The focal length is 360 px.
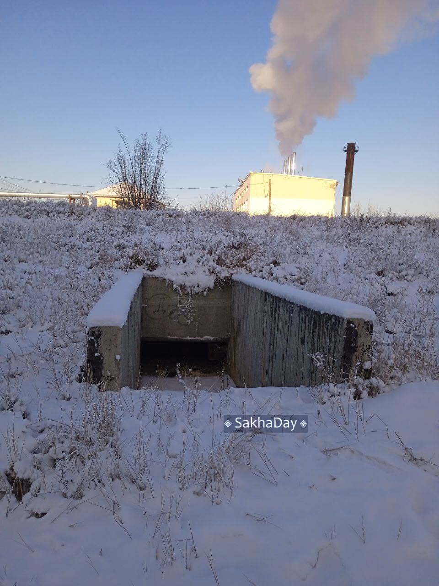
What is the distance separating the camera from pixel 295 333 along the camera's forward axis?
13.4ft

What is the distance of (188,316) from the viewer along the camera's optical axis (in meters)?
7.76

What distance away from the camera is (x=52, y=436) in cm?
230

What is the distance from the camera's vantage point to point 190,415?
9.09ft

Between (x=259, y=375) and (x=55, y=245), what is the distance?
6380 millimetres

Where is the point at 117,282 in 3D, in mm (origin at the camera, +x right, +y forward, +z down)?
(-1691, 5875, -178)

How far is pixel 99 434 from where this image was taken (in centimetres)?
228

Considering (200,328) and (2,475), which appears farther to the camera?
(200,328)

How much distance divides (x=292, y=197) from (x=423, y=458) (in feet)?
114

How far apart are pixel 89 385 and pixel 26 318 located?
8.85 feet

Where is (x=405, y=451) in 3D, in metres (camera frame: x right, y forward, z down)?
(1.12, 2.13, 0.95)

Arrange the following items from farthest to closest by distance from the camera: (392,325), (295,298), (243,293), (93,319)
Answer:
(243,293) → (392,325) → (295,298) → (93,319)

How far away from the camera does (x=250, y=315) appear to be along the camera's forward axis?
6.17 metres

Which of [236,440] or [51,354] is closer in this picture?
[236,440]

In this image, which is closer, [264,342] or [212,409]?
[212,409]

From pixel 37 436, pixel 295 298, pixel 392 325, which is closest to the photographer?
pixel 37 436

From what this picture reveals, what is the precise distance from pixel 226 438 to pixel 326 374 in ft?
3.92

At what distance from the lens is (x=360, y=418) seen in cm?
260

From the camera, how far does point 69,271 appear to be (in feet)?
24.7

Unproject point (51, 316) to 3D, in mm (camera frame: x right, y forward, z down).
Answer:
(-2544, 5391, 357)

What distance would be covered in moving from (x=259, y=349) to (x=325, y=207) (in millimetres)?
33040

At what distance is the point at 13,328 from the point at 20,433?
3246 millimetres

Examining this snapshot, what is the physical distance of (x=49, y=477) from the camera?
2039 mm
